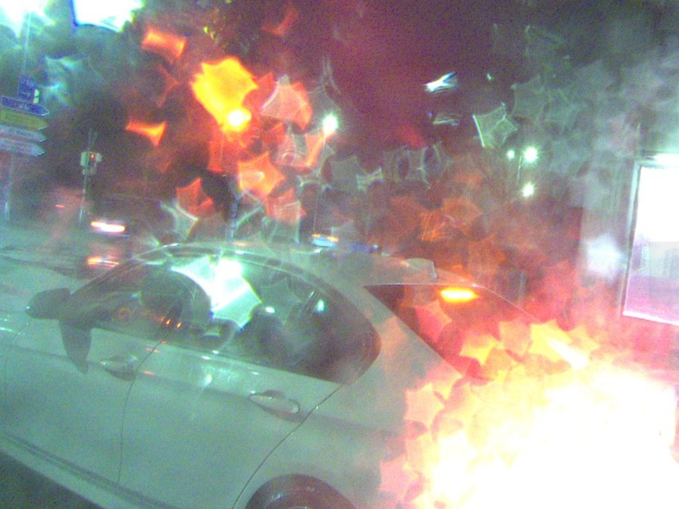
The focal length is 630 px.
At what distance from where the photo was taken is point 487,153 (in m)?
36.5

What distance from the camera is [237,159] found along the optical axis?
42.0 feet

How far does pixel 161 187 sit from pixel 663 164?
158ft

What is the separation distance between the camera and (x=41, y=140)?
89.9ft

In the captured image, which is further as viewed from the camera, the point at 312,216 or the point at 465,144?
the point at 312,216

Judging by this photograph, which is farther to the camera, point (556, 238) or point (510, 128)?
point (510, 128)

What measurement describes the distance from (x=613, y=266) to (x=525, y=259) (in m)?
4.19

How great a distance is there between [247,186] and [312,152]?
210 ft

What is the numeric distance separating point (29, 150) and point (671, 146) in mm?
24594

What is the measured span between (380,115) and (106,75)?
37.9 m

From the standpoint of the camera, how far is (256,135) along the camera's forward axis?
41.7 ft

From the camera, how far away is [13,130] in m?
26.7

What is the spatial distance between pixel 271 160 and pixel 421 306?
33.9ft

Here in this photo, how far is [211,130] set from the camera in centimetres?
6202

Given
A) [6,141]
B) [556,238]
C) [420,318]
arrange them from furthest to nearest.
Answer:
[6,141]
[556,238]
[420,318]

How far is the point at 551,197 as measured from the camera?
1724 centimetres

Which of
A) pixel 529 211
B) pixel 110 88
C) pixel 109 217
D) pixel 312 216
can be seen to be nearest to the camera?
pixel 529 211

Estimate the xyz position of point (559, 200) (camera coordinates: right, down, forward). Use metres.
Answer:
(6.07, -1.45, 16.85)

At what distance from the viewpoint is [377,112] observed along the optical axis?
28953mm

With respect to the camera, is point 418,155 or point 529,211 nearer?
point 529,211

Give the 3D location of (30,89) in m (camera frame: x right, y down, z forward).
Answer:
(-11.74, -6.16, 26.92)

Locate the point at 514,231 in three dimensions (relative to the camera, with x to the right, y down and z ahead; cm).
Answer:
(455, -60, 1606)

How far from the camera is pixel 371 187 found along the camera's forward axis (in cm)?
5938
